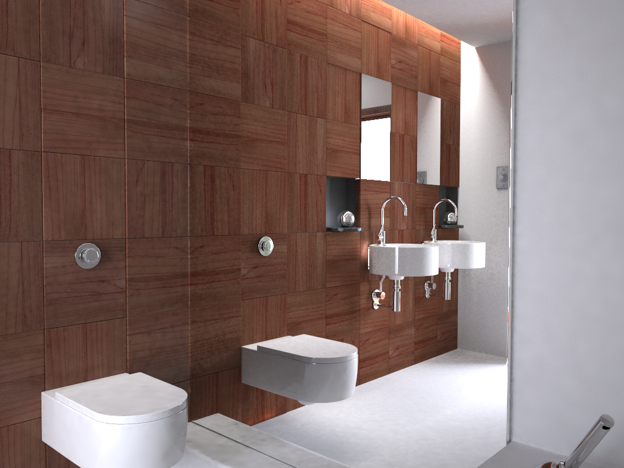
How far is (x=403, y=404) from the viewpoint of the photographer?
1.64m

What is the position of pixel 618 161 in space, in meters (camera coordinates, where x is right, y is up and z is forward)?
(0.71, 0.17, 1.25)

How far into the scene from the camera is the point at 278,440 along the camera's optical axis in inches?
79.5

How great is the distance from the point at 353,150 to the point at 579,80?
685mm

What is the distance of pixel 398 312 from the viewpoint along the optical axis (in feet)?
5.40

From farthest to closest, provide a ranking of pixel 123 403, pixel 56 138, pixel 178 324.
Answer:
pixel 178 324, pixel 56 138, pixel 123 403

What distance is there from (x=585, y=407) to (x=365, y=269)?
0.72m

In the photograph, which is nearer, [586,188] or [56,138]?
[586,188]

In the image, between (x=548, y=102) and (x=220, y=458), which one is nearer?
(x=548, y=102)

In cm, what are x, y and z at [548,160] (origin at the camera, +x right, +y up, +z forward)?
(59, 18, 136)

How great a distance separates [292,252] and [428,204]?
22.8 inches

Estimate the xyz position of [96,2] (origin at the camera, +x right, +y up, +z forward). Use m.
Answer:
(-0.82, 0.88, 2.05)

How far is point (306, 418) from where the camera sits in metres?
1.92

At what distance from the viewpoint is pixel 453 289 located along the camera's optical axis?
1.52 metres

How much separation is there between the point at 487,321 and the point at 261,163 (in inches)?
40.2

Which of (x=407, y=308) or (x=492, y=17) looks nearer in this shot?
(x=492, y=17)

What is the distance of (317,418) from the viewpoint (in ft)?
6.18

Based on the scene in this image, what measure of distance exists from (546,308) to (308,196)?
859 millimetres

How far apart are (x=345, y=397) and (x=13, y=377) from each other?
1.15 metres

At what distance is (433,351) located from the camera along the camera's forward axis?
61.6 inches

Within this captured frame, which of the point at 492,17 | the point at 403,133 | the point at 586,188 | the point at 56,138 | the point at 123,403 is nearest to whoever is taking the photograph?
the point at 586,188

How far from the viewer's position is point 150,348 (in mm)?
2250

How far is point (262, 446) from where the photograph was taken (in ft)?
6.83
